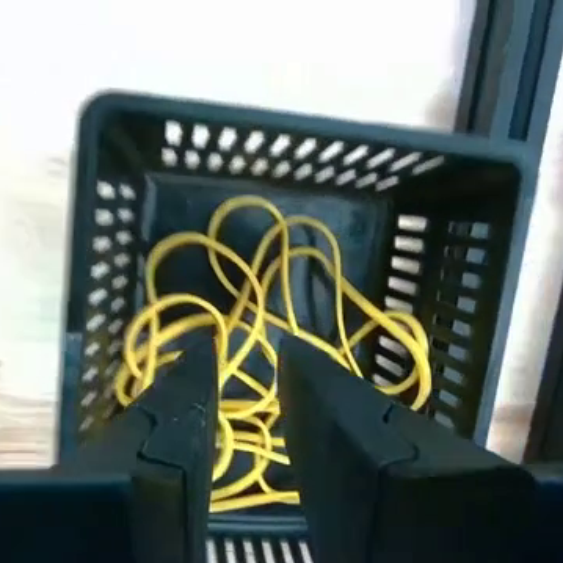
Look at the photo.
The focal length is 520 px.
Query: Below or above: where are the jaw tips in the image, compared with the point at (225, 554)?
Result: above
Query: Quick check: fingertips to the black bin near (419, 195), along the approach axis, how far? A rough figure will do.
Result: 6 centimeters
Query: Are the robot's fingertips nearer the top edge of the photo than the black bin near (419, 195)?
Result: no
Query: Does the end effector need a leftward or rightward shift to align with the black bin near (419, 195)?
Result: right
